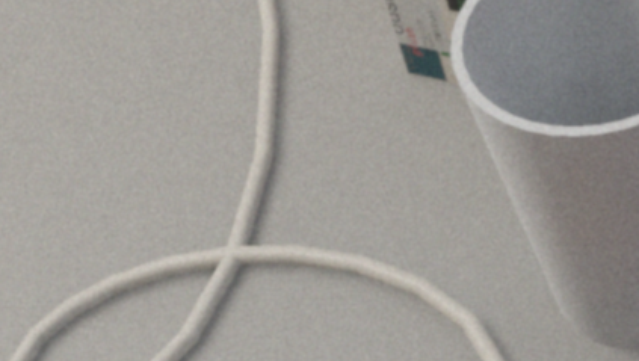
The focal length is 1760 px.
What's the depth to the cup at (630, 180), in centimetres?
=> 46 cm
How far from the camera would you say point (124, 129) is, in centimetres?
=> 65 cm
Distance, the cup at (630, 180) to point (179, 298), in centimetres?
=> 19 cm
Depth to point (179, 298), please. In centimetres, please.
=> 59 cm
